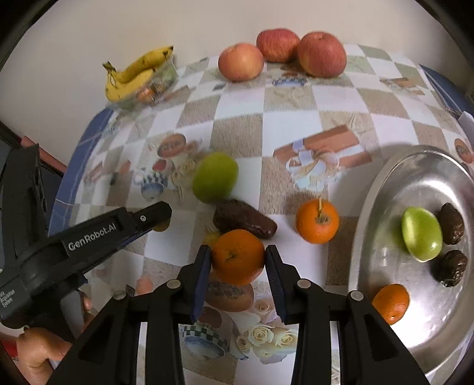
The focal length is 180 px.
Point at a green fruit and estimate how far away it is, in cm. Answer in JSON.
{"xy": [216, 174], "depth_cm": 15.8}
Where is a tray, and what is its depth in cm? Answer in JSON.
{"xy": [392, 194], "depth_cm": 12.2}
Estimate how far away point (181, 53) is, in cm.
31.8
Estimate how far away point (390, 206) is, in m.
0.124
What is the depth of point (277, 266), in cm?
9.2
